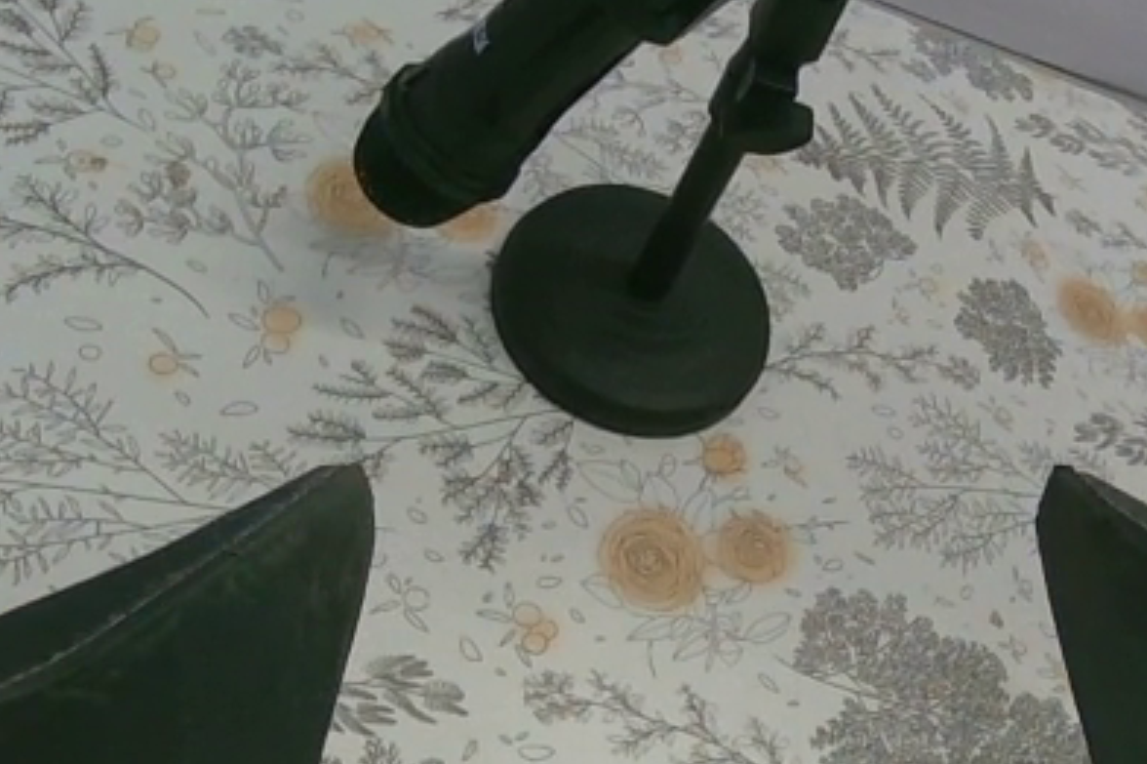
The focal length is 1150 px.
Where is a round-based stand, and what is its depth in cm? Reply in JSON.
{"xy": [633, 364], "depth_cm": 43.6}
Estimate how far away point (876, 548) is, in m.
0.452
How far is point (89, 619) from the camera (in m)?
0.092
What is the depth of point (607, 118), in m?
0.523
